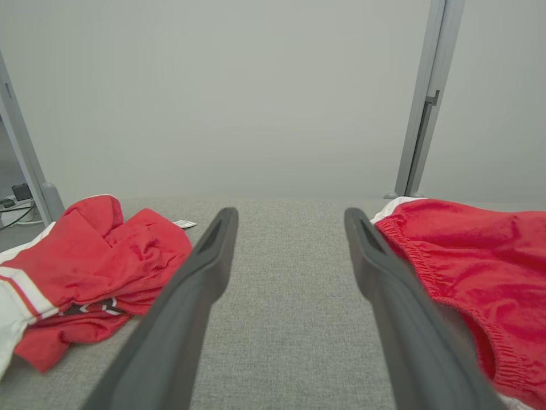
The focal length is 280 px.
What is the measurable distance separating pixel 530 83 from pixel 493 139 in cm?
13.8

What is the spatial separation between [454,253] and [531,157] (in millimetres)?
607

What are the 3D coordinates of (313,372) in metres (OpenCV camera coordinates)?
(0.028, 0.116, 0.192)

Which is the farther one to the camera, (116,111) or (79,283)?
(116,111)

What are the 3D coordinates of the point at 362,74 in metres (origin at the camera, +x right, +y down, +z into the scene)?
(0.196, -0.287, 0.587)

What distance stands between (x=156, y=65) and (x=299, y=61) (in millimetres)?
322

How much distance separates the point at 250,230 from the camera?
351mm

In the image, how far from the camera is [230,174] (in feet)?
2.428

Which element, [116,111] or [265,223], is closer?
[265,223]

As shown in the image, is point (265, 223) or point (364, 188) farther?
point (364, 188)

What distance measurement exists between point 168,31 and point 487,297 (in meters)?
0.715

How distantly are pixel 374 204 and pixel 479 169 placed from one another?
449 millimetres

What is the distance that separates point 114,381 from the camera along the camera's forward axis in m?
0.054

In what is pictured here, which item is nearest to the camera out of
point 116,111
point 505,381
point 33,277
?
point 505,381

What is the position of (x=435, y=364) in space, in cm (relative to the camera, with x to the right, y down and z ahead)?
(3.3, 3.3, 5.3)

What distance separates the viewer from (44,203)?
88.6cm

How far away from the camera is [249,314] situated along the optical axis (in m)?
0.237

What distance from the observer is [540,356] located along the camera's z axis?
0.162 meters

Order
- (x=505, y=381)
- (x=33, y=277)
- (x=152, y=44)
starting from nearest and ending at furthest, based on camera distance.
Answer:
(x=505, y=381) → (x=33, y=277) → (x=152, y=44)

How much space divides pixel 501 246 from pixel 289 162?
0.510 meters

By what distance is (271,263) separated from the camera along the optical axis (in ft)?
0.955

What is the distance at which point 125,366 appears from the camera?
0.056 metres

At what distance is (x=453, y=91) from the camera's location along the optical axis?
577 millimetres
